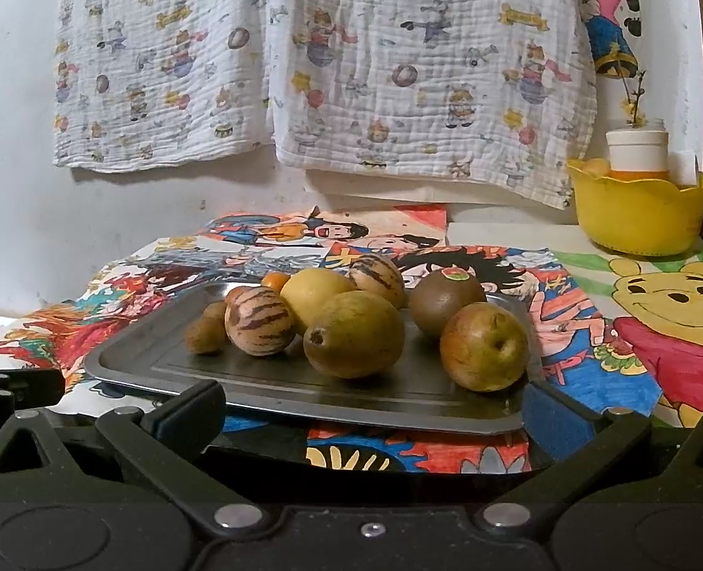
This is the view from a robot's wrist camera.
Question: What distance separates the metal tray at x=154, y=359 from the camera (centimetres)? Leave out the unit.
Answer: 31.4

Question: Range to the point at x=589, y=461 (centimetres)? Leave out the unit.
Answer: 6.6

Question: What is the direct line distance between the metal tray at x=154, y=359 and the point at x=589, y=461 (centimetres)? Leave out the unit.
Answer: 31.1

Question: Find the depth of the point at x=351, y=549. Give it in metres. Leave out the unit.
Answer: 0.050

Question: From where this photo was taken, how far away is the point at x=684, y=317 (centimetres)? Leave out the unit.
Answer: 32.5

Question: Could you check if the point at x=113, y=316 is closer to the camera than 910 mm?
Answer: yes

